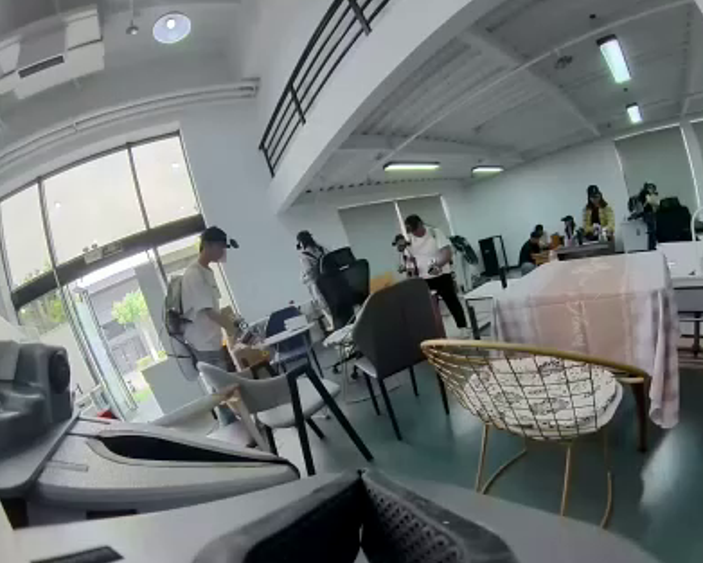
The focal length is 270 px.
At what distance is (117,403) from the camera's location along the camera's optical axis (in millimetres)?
3283

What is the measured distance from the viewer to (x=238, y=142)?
14.448 ft

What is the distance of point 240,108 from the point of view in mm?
4434

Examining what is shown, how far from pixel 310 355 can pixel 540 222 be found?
5.67 meters

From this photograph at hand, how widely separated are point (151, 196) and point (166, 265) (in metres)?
1.17

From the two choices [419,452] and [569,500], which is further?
[419,452]

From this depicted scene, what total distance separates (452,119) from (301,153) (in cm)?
206.2

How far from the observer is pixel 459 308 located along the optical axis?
2.90 metres

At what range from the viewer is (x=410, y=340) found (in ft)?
3.96

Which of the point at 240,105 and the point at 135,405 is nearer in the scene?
the point at 135,405

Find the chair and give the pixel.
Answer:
[536,389]

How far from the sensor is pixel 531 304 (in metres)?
0.88

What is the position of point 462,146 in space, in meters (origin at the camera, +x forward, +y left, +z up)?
(4.383, -1.863, 2.370)

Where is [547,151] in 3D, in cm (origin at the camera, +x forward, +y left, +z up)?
(476.9, -393.5, 283.4)

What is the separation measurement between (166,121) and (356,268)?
436.2 centimetres

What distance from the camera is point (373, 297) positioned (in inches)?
42.71

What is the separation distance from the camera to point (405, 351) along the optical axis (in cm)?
120.6

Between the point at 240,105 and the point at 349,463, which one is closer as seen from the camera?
the point at 349,463
